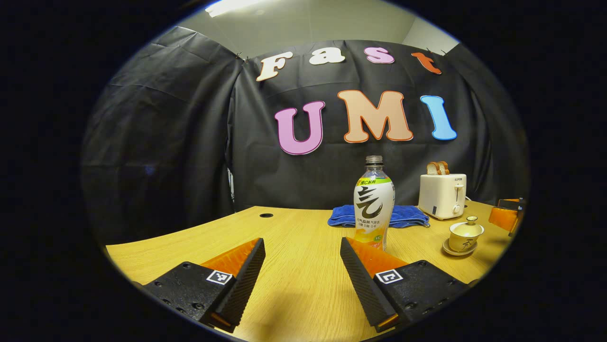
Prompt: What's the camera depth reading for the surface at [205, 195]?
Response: 26.5 inches

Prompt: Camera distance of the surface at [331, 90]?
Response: 28.0 inches

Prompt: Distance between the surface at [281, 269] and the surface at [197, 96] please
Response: 38.2 inches

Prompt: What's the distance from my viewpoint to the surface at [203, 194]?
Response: 26.2 inches

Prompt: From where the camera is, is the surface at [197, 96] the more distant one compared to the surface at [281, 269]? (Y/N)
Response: Y

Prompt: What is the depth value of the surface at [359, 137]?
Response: 26.7 inches

